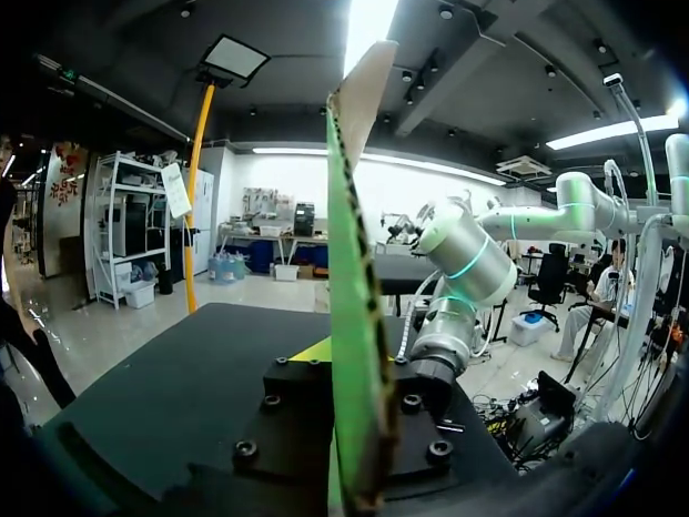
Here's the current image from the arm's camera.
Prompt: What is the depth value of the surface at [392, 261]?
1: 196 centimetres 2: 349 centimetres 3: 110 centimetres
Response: 1

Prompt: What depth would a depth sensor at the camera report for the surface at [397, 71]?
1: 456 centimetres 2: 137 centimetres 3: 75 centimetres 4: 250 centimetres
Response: 4

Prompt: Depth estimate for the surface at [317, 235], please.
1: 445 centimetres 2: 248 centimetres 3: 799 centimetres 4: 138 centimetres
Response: 1

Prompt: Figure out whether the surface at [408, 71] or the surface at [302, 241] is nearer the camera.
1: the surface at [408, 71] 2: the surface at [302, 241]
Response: 1

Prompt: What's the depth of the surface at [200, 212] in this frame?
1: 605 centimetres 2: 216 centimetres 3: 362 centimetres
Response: 3

